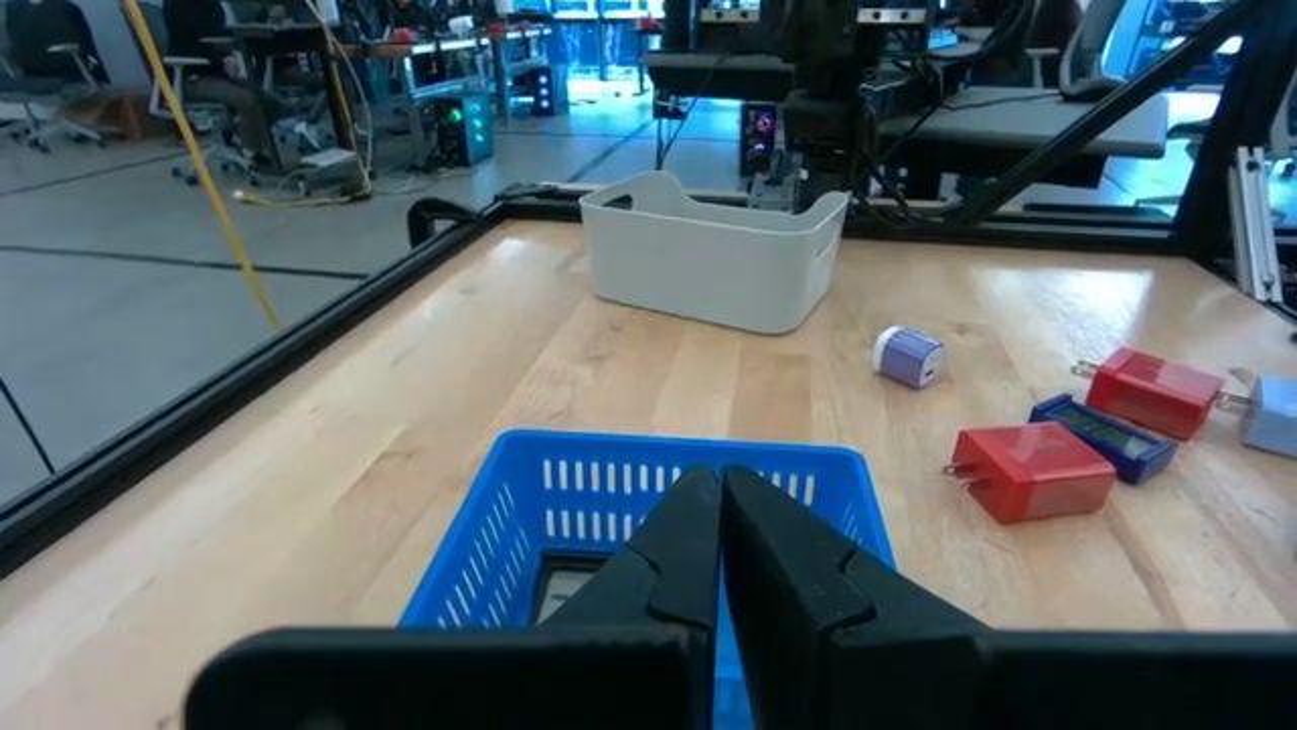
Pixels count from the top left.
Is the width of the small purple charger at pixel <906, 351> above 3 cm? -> Yes
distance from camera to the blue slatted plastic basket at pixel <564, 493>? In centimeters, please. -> 29 cm
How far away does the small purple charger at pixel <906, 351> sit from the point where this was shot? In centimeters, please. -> 42 cm
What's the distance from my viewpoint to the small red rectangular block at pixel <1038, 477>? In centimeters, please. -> 31 cm
